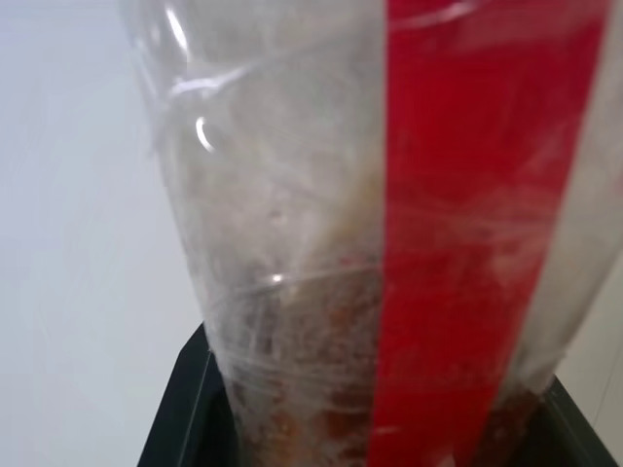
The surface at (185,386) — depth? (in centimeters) About 6.4 cm.
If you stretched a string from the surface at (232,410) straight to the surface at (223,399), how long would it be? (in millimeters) About 7 mm.
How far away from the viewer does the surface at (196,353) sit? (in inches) About 2.8 in.
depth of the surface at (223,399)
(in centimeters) About 6.6 cm.
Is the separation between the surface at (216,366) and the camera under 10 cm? Yes.
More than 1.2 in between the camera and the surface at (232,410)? Yes.
